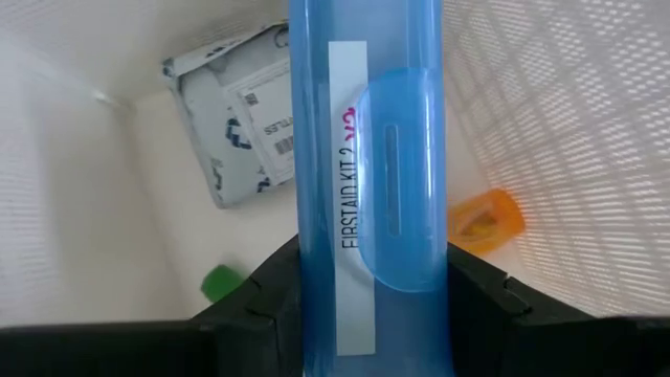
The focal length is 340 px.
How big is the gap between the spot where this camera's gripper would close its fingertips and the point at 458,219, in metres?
0.160

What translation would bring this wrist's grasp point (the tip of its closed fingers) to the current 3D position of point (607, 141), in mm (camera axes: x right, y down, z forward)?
(103, -39, 34)

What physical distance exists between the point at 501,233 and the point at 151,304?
26.1cm

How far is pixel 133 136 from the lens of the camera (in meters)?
0.280

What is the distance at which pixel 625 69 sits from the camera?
125mm

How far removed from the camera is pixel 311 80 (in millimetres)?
81

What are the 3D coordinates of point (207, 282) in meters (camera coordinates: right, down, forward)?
(-0.100, 0.069, 0.252)

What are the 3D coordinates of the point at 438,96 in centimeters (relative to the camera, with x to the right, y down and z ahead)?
(2.3, -2.2, 8.1)

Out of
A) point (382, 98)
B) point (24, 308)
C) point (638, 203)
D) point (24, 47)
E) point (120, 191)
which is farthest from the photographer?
point (120, 191)

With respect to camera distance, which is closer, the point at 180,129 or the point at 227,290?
the point at 227,290

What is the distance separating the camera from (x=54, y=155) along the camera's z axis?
0.218 meters

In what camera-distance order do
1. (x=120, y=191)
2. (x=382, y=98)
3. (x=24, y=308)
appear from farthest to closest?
(x=120, y=191) → (x=24, y=308) → (x=382, y=98)

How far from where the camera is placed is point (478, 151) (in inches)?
9.66

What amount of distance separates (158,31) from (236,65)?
0.060 meters

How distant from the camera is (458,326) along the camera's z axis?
0.079m

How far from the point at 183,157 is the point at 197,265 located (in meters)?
0.088

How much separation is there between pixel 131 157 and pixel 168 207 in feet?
0.172

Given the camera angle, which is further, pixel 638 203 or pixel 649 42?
pixel 638 203

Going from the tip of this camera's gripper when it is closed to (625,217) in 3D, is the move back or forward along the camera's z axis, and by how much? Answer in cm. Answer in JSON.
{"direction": "forward", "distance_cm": 4.0}

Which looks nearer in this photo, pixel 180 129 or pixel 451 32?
pixel 451 32

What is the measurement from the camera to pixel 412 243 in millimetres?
78

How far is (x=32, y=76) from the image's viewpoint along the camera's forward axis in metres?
0.217

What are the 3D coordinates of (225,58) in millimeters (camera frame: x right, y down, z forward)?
(-77, -87, 225)

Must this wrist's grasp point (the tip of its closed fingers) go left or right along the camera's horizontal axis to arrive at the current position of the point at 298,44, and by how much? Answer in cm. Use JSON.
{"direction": "left", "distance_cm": 2.1}

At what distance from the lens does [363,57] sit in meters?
0.080

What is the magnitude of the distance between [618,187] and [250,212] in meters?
0.232
